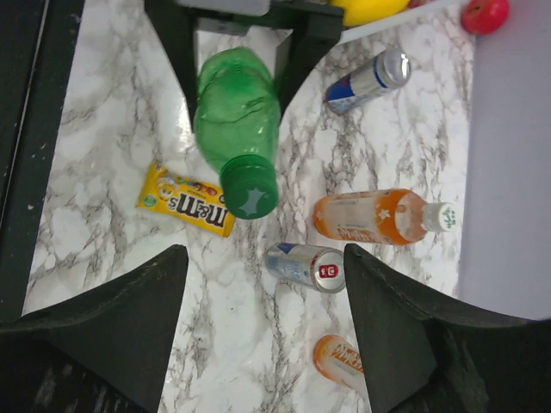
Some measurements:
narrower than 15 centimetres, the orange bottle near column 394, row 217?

Yes

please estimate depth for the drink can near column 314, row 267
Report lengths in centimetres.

Roughly 37.2 centimetres

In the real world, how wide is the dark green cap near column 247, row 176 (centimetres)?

Roughly 2.8 centimetres

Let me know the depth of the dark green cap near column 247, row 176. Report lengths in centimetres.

Roughly 17.0 centimetres

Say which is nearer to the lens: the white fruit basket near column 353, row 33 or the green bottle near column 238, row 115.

The green bottle

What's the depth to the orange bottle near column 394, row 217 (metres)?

Roughly 0.369 metres

